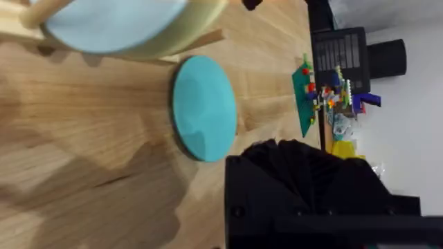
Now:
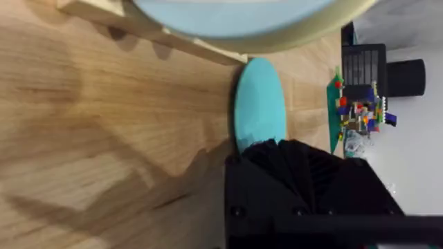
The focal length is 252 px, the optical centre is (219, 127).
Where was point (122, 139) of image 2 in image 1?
[59, 132]
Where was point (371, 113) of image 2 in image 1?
[337, 96]
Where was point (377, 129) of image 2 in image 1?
[364, 111]
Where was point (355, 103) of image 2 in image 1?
[323, 87]
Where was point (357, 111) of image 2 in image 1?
[324, 95]
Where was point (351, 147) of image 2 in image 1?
[339, 130]
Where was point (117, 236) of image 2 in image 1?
[61, 207]
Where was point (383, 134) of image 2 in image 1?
[370, 115]
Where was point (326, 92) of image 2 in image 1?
[291, 79]
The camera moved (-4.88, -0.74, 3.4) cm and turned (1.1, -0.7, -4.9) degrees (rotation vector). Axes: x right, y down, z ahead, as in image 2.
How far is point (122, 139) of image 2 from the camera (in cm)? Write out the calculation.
Match in image 1: (59, 132)
Lens distortion: small
With the camera's turn undone = (59, 132) rotated by (-1.1, 0.7, 4.9) degrees = (63, 123)
Shift in x = 63 − 122 = -59 px
Pixels from centre = 63 − 219 = -156 px
Depth = (focal length × move right − pixels from centre × move ahead) ÷ shift = (252 × (-4.88) − (-156) × 3.4) ÷ (-59) = (-1229.76 − (-530.4)) ÷ (-59) = -699.36 ÷ (-59) = 11.9 cm
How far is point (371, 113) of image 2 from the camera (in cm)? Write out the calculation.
Match in image 1: (337, 96)
Lens distortion: small
With the camera's turn undone = (337, 96) rotated by (-1.1, 0.7, 4.9) degrees = (343, 111)
Shift in x = 343 − 371 = -28 px
Pixels from centre = 343 − 219 = 124 px
Depth = (focal length × move right − pixels from centre × move ahead) ÷ shift = (252 × (-4.88) − 124 × 3.4) ÷ (-28) = (-1229.76 − 421.6) ÷ (-28) = -1651.36 ÷ (-28) = 59.0 cm
